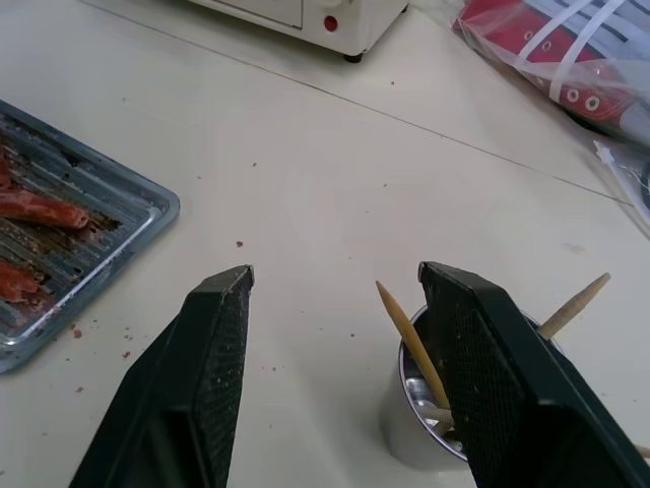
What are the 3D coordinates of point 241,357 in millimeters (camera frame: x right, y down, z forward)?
(-17, 25, 87)

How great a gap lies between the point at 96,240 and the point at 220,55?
0.25 m

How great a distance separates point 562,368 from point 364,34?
35.8cm

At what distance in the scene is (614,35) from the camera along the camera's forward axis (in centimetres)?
32.5

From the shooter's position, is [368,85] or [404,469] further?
[368,85]

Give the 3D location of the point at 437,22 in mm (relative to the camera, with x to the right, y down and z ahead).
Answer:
(138, -261, 472)

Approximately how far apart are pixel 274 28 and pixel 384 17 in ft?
0.35

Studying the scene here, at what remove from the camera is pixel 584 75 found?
1.086ft

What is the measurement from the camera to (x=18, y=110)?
0.33 m

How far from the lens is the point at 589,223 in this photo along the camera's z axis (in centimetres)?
30.7

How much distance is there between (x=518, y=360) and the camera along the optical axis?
6.2 centimetres

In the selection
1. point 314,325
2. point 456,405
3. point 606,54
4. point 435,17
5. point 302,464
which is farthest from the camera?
point 435,17

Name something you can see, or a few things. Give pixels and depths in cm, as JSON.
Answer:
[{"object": "wooden skewer", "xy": [408, 341], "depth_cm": 15.3}]

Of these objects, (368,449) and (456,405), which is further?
(368,449)

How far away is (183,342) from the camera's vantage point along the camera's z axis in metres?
0.07

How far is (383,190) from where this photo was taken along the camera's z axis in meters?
0.31

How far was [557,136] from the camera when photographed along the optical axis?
364 mm

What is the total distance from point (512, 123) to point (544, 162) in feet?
0.17
